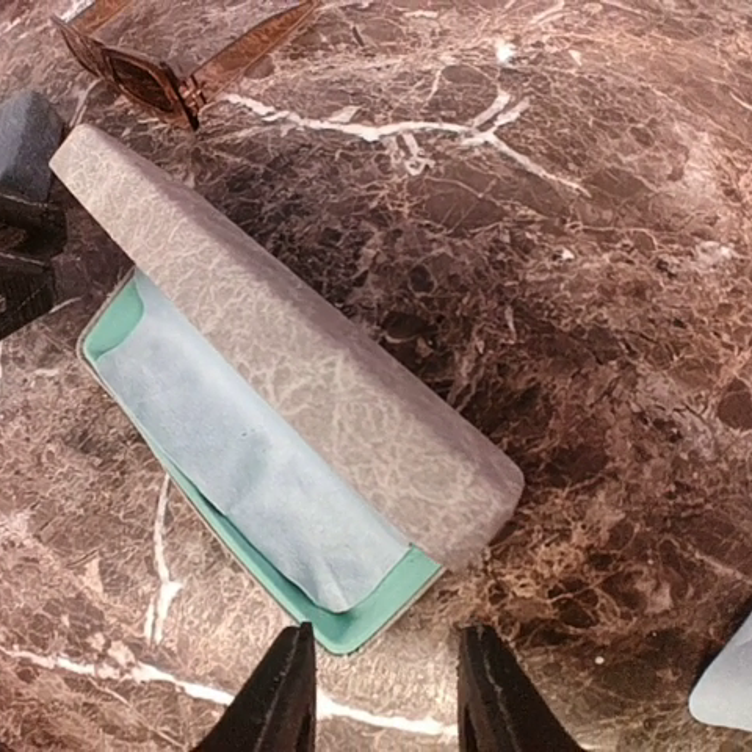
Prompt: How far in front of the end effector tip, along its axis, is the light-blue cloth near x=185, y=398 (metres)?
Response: 0.107 metres

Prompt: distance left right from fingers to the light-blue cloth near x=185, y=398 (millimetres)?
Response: left: 75 millimetres

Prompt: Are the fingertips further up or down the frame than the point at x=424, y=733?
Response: up

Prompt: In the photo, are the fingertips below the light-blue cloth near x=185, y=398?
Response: yes

